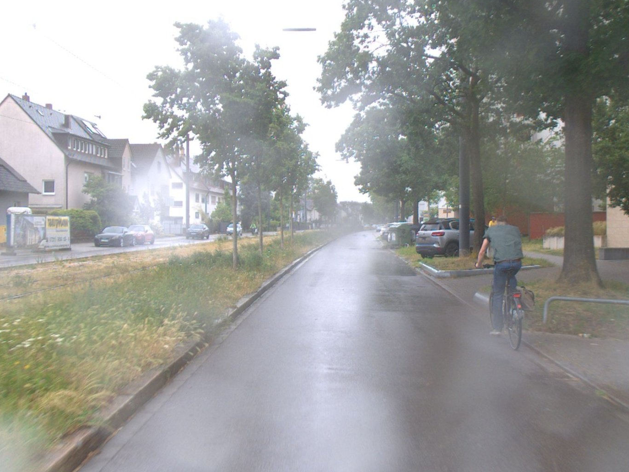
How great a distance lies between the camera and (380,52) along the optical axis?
1953cm

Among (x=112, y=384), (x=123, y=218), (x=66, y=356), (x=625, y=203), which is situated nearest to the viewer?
(x=112, y=384)

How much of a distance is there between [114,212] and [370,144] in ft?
98.7

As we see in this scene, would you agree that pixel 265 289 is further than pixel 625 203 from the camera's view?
No

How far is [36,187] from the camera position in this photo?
65.0 metres

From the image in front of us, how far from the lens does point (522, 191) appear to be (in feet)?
164

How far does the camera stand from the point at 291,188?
33541mm

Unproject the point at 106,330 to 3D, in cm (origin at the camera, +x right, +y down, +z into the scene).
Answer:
(-210, 92, 763)

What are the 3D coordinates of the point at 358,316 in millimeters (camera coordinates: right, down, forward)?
(739, 1287, 12468)

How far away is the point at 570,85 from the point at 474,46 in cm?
262

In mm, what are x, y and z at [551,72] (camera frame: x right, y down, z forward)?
(4008, -2632, 12380)

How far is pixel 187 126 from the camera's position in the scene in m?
17.7

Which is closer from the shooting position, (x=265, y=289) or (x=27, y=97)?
(x=265, y=289)

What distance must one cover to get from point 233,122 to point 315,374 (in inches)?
444

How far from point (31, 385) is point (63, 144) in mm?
64610

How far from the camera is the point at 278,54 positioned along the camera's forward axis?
1841 cm

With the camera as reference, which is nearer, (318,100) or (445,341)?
(445,341)

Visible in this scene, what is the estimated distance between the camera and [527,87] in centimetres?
1402

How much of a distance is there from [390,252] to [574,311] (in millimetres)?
27550

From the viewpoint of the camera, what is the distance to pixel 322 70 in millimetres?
24124

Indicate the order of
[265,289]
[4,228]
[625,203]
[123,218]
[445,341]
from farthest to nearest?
1. [123,218]
2. [4,228]
3. [625,203]
4. [265,289]
5. [445,341]

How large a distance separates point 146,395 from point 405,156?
34.9 meters

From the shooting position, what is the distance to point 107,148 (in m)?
76.4
